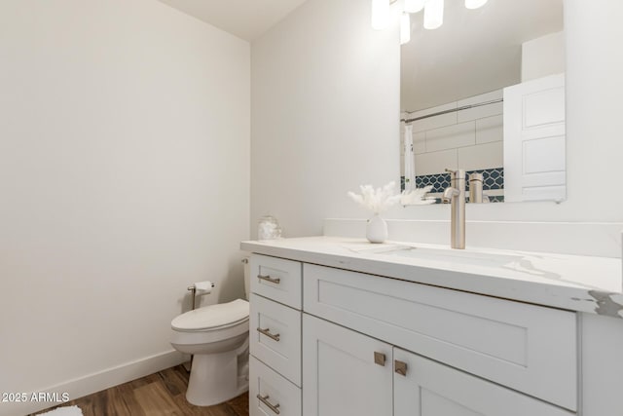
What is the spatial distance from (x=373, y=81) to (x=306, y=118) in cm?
54

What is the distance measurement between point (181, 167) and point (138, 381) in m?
1.40

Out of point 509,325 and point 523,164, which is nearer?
point 509,325

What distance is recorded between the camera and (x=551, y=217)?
1.05m

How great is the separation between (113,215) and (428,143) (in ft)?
6.08

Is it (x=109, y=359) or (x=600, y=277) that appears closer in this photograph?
(x=600, y=277)

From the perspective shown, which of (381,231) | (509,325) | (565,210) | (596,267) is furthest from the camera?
(381,231)

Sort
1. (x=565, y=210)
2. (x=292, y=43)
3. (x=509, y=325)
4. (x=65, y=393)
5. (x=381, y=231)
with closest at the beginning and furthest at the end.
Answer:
(x=509, y=325), (x=565, y=210), (x=381, y=231), (x=65, y=393), (x=292, y=43)

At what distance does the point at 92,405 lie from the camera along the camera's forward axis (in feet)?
5.30

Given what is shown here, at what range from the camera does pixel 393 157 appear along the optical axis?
4.95 ft

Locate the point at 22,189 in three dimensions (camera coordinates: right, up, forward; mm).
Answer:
(-1506, 97, 1556)

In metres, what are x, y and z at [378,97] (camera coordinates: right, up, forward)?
(0.35, 0.58, 1.58)

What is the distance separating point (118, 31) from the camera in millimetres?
1862

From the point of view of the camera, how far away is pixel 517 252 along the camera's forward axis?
1019 mm

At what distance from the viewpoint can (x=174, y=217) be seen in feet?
6.83

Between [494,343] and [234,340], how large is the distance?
1.41 meters

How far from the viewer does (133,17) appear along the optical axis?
1.92 m

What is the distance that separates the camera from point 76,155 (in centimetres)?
171

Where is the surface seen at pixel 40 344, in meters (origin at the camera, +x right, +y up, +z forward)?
(-1.45, -0.73, 1.59)

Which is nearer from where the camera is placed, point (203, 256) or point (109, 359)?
point (109, 359)

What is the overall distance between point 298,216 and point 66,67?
1590mm

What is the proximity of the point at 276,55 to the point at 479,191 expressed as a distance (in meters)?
1.78

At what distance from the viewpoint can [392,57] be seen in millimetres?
1521
